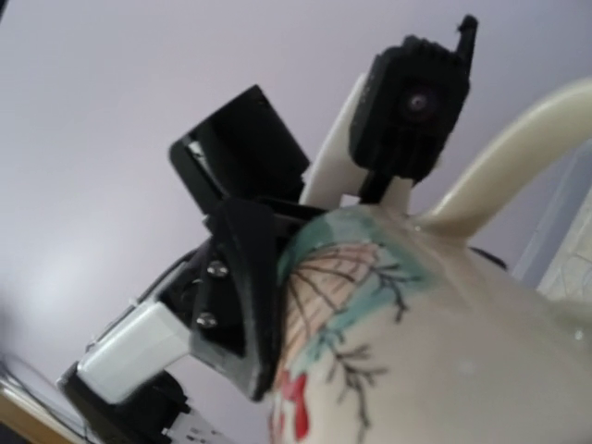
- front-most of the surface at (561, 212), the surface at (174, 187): the surface at (561, 212)
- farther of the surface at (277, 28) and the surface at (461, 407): the surface at (277, 28)
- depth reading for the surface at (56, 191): 28.8 inches
